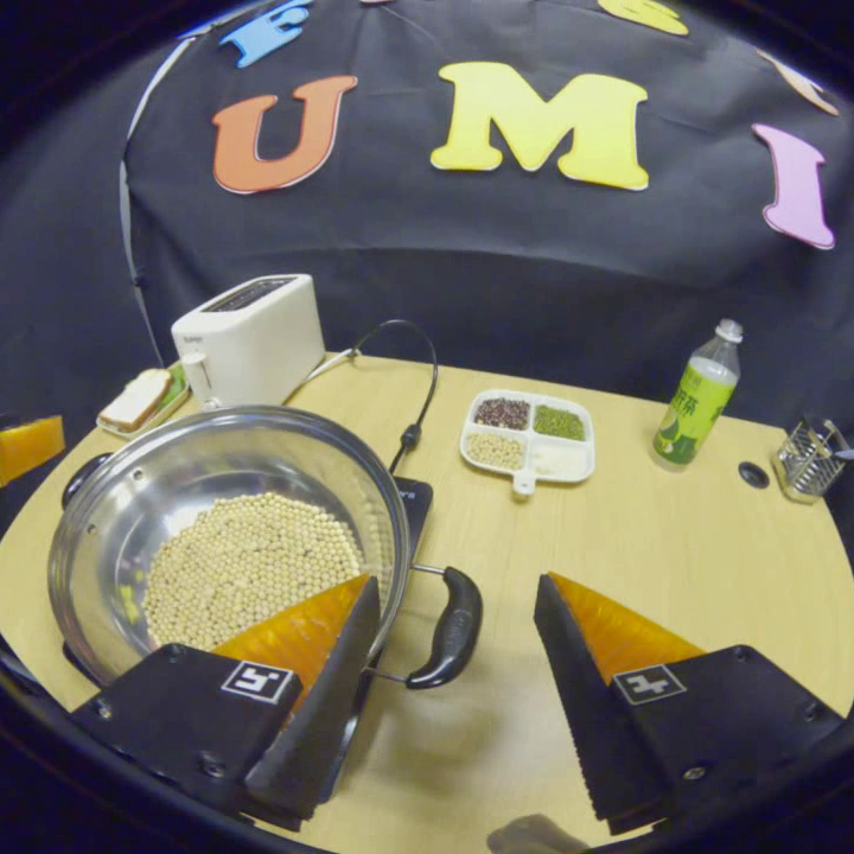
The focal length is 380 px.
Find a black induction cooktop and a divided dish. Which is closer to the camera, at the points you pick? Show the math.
Black induction cooktop: at (414, 498), depth ≈ 32.6 cm
Divided dish: at (528, 435), depth ≈ 44.8 cm
Comparison: 32.6 < 44.8
Closer: black induction cooktop
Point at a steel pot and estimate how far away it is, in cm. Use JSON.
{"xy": [169, 486], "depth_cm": 26.2}
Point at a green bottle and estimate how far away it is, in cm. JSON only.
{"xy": [696, 397], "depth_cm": 36.2}
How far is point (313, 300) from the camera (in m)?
0.516
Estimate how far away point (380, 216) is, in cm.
52.3
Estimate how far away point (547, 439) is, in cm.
44.6
